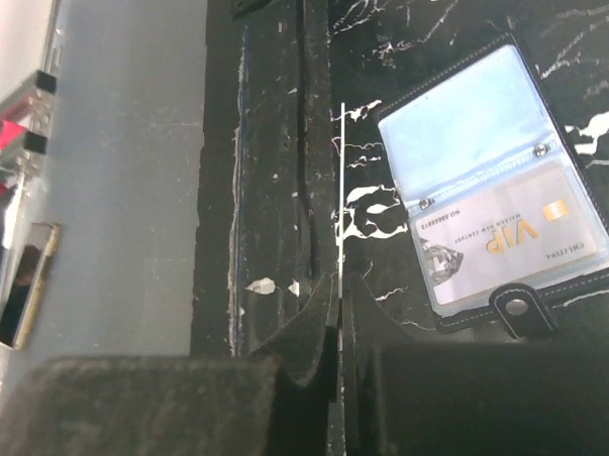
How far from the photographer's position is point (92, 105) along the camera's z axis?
0.638 m

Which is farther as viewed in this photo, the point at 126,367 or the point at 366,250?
the point at 366,250

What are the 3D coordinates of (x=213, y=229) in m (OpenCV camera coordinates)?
(-0.080, 0.001, 0.400)

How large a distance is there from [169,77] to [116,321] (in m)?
0.275

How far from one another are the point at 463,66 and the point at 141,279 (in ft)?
1.172

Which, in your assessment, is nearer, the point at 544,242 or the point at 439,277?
the point at 544,242

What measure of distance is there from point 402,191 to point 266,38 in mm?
234

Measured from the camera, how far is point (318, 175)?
13.39 inches

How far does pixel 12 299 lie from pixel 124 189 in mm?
253

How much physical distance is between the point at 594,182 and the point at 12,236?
0.769 meters

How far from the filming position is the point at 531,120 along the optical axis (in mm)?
230

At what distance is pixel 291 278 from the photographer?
33.5 cm

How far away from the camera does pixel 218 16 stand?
1.566ft

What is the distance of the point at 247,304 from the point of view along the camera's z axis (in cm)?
35.6

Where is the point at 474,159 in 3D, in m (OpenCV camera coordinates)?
(0.098, -0.039, 0.243)

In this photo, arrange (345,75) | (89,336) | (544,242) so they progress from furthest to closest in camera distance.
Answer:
(89,336) > (345,75) > (544,242)

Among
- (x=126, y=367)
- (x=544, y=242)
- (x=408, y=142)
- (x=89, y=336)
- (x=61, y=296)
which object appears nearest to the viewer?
(x=126, y=367)

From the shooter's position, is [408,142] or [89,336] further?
[89,336]

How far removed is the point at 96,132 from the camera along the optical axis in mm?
611

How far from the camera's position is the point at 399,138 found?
27.9 centimetres

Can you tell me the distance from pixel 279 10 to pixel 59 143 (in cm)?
44.2

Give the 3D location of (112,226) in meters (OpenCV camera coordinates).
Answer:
(-0.217, -0.002, 0.522)

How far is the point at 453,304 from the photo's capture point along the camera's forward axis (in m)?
0.236
